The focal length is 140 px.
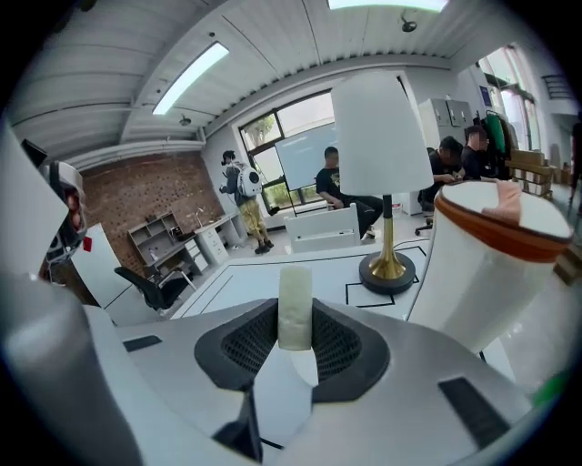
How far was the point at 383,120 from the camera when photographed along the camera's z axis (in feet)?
0.434

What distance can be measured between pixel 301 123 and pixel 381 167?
3.008m

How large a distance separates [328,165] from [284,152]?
0.954m

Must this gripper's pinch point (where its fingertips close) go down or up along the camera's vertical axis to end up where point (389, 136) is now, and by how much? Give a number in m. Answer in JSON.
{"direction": "up", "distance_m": 0.177}

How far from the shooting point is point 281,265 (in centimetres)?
47.8

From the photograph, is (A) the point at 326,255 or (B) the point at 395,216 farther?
(B) the point at 395,216

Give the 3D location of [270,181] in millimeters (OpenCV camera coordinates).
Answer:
(-508, -1189, 3101)

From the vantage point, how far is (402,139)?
128mm

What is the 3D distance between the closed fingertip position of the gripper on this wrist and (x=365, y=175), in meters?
0.184

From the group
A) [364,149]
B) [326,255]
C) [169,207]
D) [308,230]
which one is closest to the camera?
[364,149]

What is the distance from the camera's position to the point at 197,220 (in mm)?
2690

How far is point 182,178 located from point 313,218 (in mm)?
3190

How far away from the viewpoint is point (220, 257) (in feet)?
8.425

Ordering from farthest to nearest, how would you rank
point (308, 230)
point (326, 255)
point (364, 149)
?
point (308, 230)
point (326, 255)
point (364, 149)

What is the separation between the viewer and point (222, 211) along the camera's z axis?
3.397 metres

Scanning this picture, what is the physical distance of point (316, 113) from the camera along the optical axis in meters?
2.161

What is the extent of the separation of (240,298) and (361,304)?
1.067 ft

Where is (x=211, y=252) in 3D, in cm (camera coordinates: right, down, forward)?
(-153.8, 38.7, 239.4)

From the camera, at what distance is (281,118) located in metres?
2.357

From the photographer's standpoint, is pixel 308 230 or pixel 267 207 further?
pixel 267 207

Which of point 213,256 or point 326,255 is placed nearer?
point 326,255

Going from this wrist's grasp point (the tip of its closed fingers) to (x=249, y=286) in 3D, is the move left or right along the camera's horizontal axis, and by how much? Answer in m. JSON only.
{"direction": "left", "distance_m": 0.130}

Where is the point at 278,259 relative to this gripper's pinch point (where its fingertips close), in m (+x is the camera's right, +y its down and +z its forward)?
(-0.045, 0.052, 0.412)

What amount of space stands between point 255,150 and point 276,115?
35.11 inches

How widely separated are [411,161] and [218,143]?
371.5 cm

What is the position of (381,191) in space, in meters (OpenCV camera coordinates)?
(0.118, -0.054, 0.160)

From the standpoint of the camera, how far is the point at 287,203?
3262 millimetres
